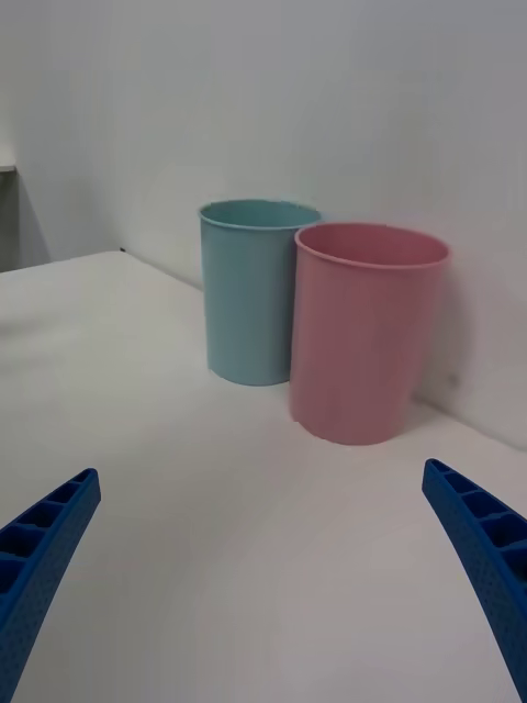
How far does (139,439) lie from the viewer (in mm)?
503

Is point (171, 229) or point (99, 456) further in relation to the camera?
point (171, 229)

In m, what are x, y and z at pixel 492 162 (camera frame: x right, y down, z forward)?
(0.241, -0.199, 0.440)

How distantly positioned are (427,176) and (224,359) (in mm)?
340

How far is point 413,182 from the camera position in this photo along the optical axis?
0.508 meters

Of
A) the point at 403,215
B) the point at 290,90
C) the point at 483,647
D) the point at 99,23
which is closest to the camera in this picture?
the point at 483,647

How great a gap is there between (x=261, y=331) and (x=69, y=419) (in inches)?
10.34

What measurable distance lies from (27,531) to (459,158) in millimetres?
517

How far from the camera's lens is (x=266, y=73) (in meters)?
0.611

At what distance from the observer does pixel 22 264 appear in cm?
186.7

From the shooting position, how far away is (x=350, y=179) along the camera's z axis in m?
0.568

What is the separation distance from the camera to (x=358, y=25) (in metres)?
0.495

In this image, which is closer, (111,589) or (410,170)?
(111,589)

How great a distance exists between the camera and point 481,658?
31.3cm

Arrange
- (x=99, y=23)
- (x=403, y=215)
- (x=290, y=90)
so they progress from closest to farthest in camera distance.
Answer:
(x=403, y=215), (x=290, y=90), (x=99, y=23)

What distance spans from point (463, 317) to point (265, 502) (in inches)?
12.52

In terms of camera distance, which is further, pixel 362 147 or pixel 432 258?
pixel 362 147

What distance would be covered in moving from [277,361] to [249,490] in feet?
0.654

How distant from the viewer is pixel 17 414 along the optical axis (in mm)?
532

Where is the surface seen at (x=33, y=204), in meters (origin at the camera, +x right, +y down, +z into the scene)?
(-0.802, -0.533, 1.520)

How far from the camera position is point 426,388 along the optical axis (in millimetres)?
582

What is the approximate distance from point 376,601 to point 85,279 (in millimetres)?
824

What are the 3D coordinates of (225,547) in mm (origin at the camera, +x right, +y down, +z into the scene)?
(-30, 173, 385)
